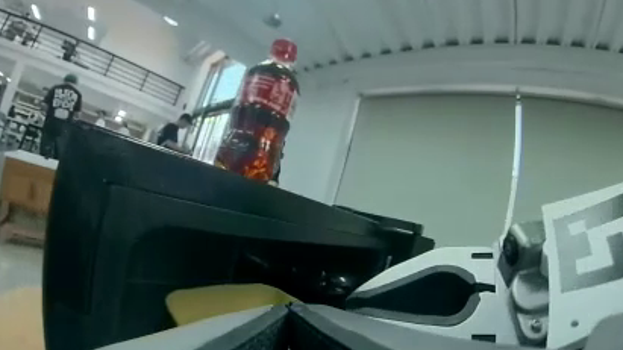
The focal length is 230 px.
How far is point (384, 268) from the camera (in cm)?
31.1
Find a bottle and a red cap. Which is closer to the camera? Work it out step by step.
Bottle: pixel (250, 149), depth ≈ 20.0 cm
Red cap: pixel (284, 49), depth ≈ 22.1 cm
Depths: 20.0 < 22.1
Closer to the camera: bottle
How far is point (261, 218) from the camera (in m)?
0.143
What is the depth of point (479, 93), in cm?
165.9
